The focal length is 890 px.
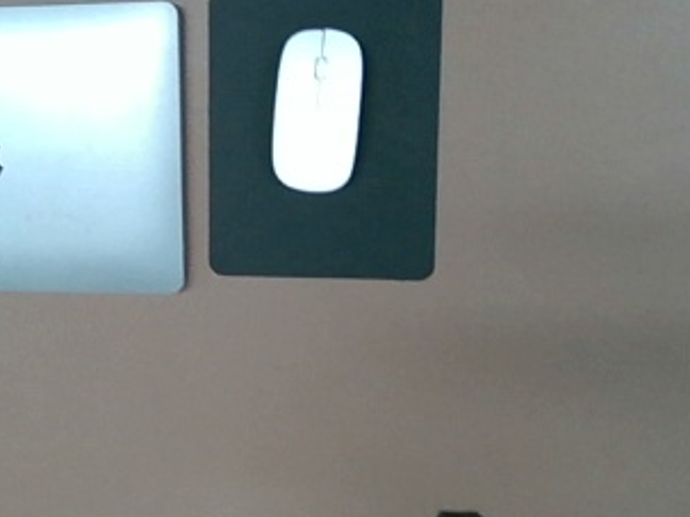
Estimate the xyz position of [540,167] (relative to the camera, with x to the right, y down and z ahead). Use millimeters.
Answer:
(135, -64, 638)

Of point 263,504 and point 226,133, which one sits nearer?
point 226,133

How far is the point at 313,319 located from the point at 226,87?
18.1cm

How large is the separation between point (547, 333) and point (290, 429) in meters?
0.201

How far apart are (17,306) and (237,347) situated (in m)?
0.173

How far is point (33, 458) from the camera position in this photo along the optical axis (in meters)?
0.676

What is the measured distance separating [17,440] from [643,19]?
55.4 centimetres

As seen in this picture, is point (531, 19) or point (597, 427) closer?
point (531, 19)

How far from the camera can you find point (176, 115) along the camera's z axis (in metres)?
0.621

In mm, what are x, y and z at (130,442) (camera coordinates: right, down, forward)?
(-167, 143, 674)

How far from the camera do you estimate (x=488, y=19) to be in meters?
0.619

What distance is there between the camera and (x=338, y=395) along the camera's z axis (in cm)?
66.8

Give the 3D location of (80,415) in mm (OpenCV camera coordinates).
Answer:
(-205, 122, 670)

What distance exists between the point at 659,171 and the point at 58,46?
43.3cm

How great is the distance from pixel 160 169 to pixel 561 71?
28.9cm

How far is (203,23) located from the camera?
24.32 inches

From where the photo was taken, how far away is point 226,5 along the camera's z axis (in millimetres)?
615

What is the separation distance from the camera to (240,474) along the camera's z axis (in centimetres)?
67.9

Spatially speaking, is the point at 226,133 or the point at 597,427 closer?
the point at 226,133

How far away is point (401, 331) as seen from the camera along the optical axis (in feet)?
2.162

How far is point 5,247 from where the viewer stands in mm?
641
